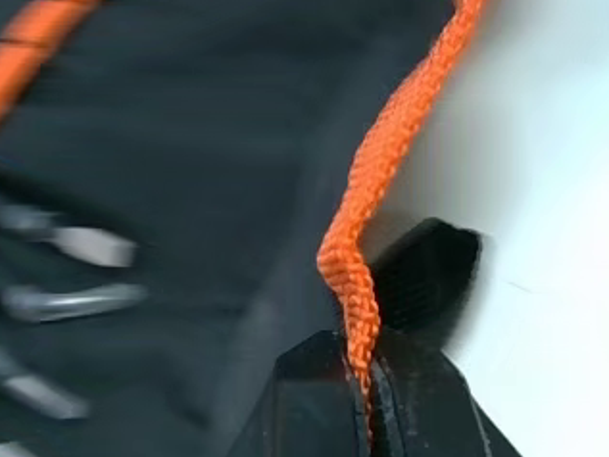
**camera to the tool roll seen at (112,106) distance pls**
About 6.8in

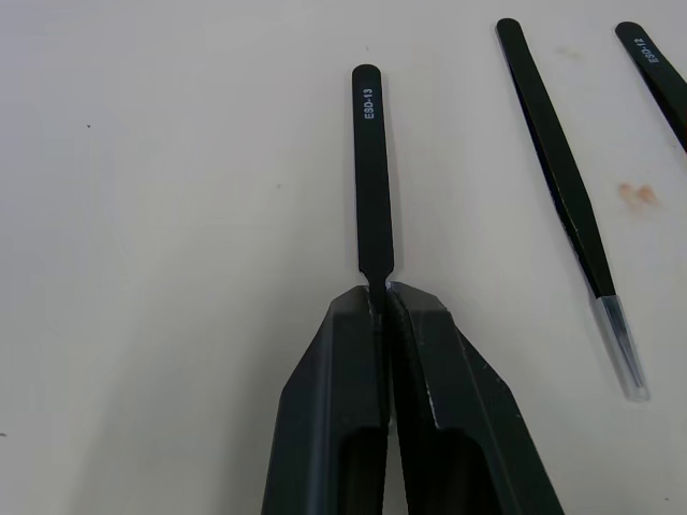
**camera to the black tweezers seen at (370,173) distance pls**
About 4.7in

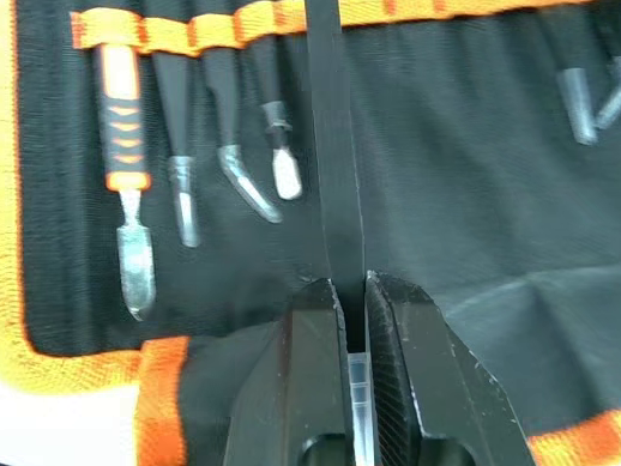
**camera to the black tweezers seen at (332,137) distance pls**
About 4.1in

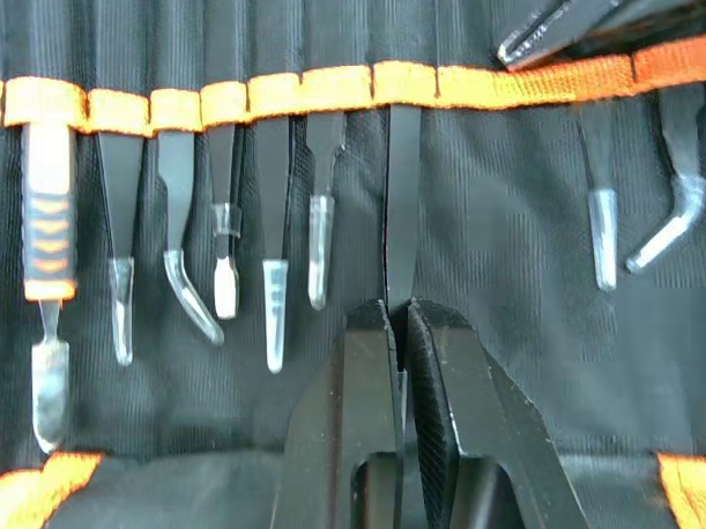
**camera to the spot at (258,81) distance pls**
About 4.6in

